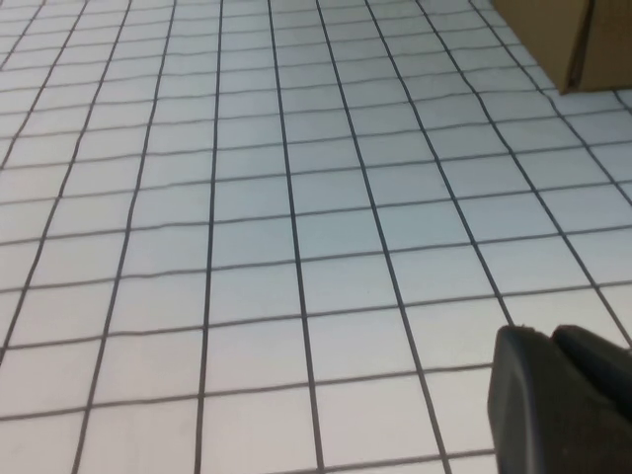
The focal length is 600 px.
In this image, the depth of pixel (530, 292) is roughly 11.4 inches.
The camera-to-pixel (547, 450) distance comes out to 2.8 inches.
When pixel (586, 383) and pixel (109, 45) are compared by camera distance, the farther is pixel (109, 45).
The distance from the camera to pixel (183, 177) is 14.6 inches.
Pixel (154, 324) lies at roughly 11.2 inches from the camera.
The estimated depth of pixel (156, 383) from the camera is 10.2 inches.
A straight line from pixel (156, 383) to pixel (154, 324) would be 1.3 inches long.
